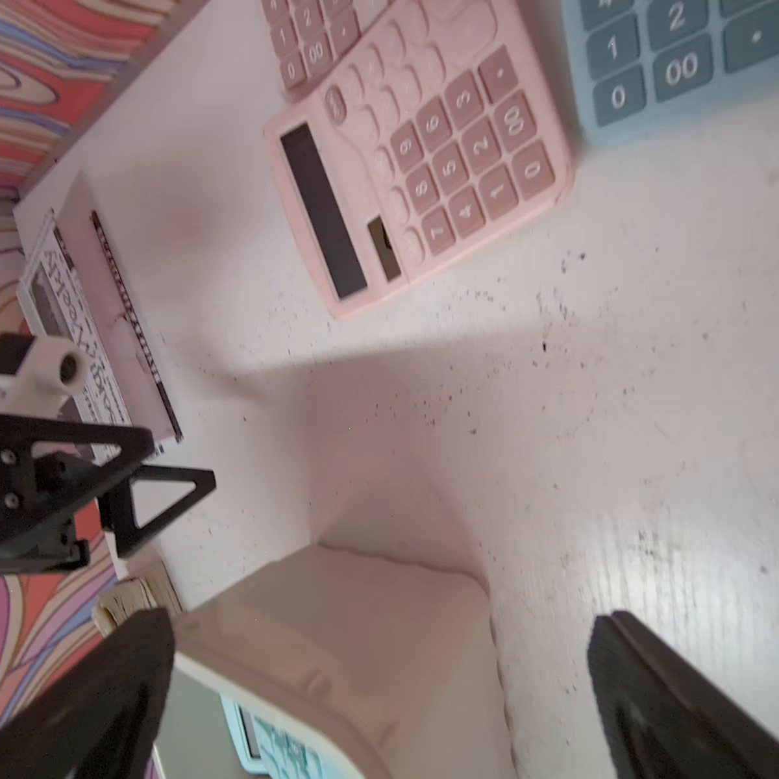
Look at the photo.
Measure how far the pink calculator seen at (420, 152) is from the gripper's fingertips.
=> Close to 211 mm.
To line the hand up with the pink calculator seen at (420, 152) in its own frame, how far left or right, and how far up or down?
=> It's 14 mm right and 89 mm up in the gripper's frame.
